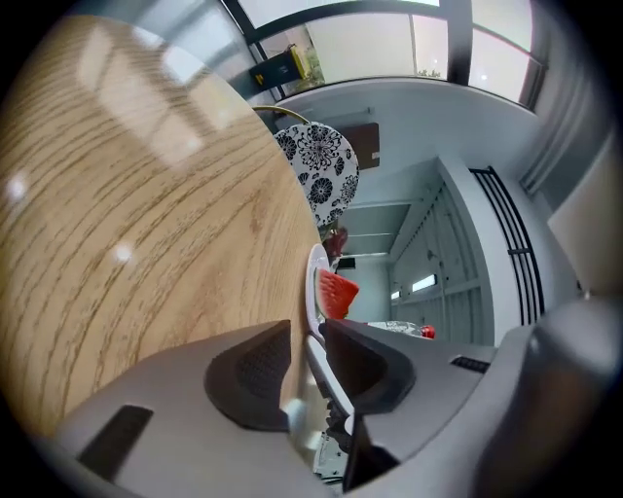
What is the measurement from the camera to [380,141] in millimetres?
1656

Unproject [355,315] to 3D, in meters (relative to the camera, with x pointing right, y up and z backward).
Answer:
(1.351, -1.951, -3.959)

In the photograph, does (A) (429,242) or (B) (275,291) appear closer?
(B) (275,291)

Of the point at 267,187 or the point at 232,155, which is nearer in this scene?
the point at 232,155

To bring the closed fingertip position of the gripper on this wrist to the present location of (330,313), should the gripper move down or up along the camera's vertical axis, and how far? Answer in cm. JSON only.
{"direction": "down", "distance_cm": 4.4}

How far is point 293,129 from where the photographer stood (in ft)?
1.278

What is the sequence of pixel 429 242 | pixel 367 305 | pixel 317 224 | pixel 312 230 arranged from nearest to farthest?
1. pixel 312 230
2. pixel 317 224
3. pixel 429 242
4. pixel 367 305

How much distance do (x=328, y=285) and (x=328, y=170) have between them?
17.71 inches

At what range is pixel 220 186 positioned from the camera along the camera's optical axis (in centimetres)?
6.9

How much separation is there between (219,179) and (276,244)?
0.230ft

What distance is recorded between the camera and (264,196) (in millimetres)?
112

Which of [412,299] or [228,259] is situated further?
[412,299]

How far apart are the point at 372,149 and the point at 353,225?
215.6 centimetres

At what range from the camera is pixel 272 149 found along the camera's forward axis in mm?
127

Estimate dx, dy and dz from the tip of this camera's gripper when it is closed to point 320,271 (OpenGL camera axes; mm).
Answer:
(9, 20, -101)

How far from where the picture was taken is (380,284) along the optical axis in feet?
13.349

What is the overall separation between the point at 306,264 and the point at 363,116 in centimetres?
216.5

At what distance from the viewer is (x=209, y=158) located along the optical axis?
61 mm

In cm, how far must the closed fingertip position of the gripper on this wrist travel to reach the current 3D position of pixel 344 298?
10.7

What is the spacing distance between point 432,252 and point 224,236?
343.4cm

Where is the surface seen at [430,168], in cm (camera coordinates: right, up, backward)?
(200.4, 132.5, -184.2)

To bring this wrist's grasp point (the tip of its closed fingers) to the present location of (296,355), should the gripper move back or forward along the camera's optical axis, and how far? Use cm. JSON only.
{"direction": "forward", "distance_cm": 2.3}

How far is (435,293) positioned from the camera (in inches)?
85.84

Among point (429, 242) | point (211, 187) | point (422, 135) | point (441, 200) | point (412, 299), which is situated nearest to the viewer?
point (211, 187)

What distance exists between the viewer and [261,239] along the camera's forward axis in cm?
10.4

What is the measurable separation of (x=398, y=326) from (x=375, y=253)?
4.890 metres

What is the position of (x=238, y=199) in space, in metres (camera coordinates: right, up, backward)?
(-0.043, 0.030, -0.082)
